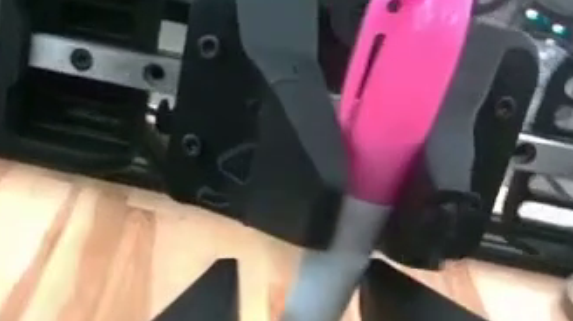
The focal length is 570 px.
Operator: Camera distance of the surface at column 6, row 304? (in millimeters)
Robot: About 382 mm from the camera.
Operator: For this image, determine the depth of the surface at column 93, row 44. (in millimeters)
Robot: Maybe 154 mm.
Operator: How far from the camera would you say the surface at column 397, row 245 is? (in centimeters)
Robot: Roughly 9.1 cm from the viewpoint.
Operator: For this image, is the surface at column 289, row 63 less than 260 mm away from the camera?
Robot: yes
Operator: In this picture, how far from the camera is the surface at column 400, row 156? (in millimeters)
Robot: Maybe 94 mm.
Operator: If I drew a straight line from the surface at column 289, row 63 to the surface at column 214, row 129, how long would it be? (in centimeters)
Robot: ~3.2 cm
